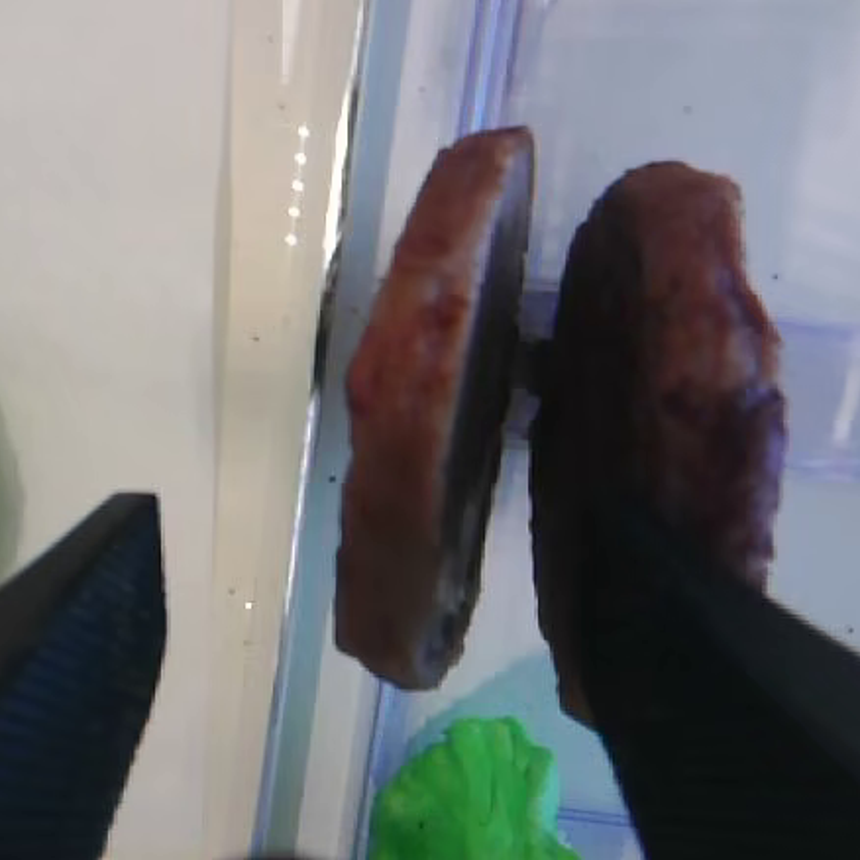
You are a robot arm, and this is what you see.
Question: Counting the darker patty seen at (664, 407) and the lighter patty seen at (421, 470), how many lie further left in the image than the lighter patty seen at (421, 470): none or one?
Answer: none

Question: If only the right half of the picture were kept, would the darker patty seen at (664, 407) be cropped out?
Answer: no

